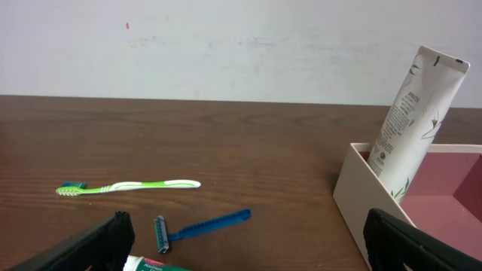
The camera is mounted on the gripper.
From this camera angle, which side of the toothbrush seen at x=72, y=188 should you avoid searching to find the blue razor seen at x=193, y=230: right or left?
left

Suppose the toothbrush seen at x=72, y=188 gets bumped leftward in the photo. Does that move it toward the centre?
no

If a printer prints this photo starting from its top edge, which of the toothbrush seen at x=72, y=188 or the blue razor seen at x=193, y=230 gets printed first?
the toothbrush

